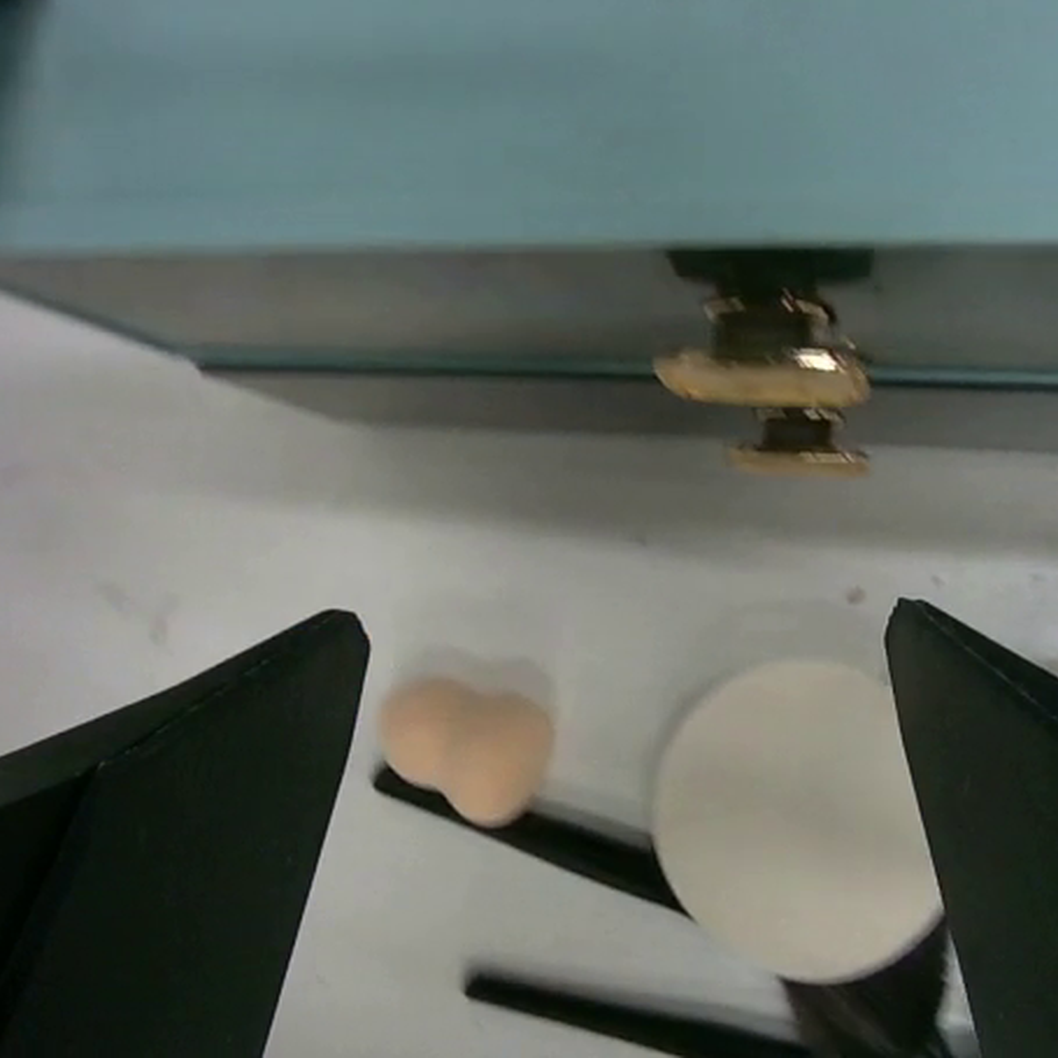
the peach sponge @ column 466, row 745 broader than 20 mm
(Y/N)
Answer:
Y
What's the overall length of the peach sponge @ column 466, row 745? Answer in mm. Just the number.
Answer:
58
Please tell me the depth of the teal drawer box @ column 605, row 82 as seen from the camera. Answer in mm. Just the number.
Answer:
147
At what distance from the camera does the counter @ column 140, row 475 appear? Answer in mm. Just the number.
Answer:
349
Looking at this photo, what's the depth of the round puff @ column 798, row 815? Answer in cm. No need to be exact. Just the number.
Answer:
26
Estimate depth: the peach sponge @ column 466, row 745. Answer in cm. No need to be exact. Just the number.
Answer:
27
